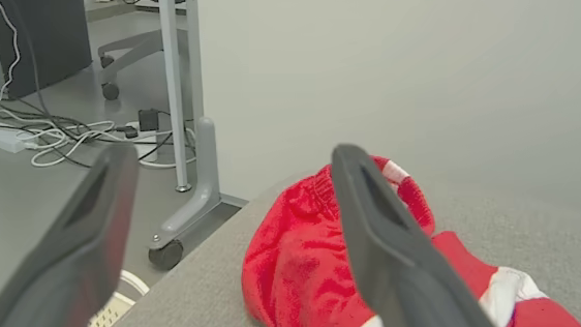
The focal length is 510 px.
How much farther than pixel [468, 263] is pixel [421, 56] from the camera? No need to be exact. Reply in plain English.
Subtracting the depth of pixel [468, 263] from that of pixel [421, 56] gives 41cm.
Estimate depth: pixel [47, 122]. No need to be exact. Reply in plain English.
Relative to the camera, pixel [47, 122] sits at a depth of 160cm.
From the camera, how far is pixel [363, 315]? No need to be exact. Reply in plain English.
Pixel [363, 315] is at a depth of 26cm.
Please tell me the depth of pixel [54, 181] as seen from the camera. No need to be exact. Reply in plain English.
The depth of pixel [54, 181] is 129cm.
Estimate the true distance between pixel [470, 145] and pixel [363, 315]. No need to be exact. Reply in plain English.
A string stretched from pixel [470, 145] to pixel [363, 315] would measure 58cm.
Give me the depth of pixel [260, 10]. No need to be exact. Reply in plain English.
The z-distance from the camera to pixel [260, 10] is 85cm.
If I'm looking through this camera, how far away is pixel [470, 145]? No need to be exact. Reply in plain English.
From the viewpoint of this photo, pixel [470, 145] is 78cm away.
